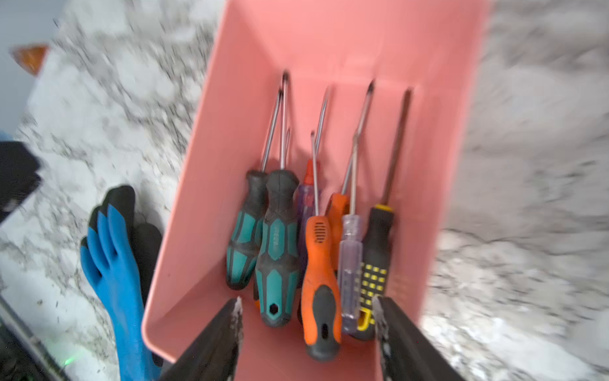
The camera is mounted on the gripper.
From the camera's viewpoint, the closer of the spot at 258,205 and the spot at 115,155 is the spot at 258,205.
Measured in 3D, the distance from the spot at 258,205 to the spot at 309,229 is 5.2 cm.
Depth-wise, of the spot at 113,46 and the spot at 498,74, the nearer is the spot at 498,74.
